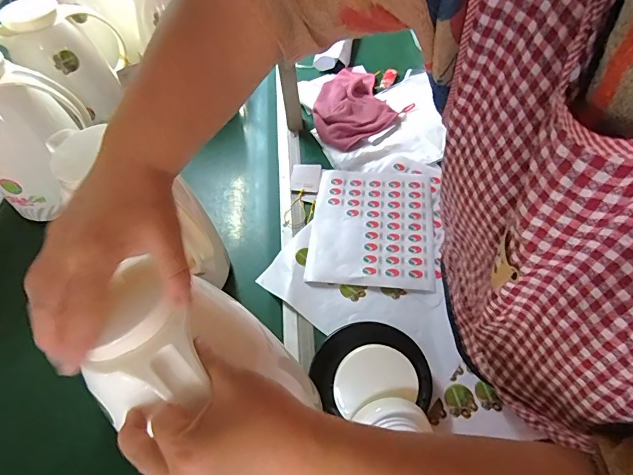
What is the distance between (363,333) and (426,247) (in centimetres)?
17.7

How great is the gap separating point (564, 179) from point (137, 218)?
25.3 centimetres

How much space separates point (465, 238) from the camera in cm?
36.0

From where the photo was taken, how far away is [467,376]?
1.643ft

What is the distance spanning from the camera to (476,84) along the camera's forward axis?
27.8cm

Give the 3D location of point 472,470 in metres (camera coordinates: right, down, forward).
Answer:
(0.090, 0.135, 0.239)

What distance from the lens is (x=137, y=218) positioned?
0.281 meters

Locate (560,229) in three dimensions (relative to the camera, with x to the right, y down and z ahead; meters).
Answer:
(0.124, -0.004, 0.209)

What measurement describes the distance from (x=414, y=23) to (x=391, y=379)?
0.339 meters

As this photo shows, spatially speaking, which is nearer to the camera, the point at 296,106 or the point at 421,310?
the point at 421,310

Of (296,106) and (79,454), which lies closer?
(79,454)

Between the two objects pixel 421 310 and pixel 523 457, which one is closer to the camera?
pixel 523 457

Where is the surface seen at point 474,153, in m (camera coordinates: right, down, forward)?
(0.114, -0.060, 0.295)

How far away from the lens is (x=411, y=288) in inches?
22.86

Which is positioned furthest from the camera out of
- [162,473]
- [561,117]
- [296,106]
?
[296,106]

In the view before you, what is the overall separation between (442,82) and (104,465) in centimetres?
63.2

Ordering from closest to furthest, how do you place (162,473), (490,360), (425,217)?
1. (162,473)
2. (490,360)
3. (425,217)

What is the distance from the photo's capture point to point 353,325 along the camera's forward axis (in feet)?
1.738

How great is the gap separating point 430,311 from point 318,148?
38.5 cm

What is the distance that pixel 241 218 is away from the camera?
2.312 ft

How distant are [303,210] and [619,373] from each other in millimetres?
518

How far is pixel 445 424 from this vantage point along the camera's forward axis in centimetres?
47.2

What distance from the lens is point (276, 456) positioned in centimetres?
23.7
